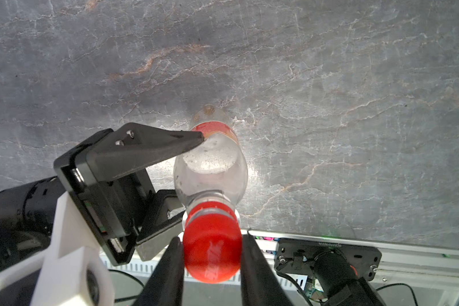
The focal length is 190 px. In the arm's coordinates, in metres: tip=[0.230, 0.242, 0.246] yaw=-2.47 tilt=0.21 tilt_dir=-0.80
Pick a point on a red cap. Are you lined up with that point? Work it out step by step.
Red cap: at (211, 254)
Where the gripper would land: (211, 248)
Error right in the picture ~ 0.001 m
Error up in the picture ~ 0.006 m, ignoring height (the point only appears below the landing spot because of the viewpoint)
Picture right, in the arm's axes = (cos(yaw), sin(yaw)) = (cos(-2.47), sin(-2.47)) = (-0.783, -0.622)
Picture up, in the arm's axes = (-sin(yaw), cos(yaw)) = (0.622, -0.783)
Move = error right * picture right + error up * picture up = 0.001 * (-0.783, -0.622) + 0.006 * (0.622, -0.783) = (0.003, -0.005) m
Target = tip + move = (0.230, 0.242) + (0.003, -0.005) = (0.233, 0.237) m
Length of the move = sqrt(0.003**2 + (-0.005)**2) = 0.006 m
Lined up (within 0.02 m)? 0.006 < 0.02, so yes
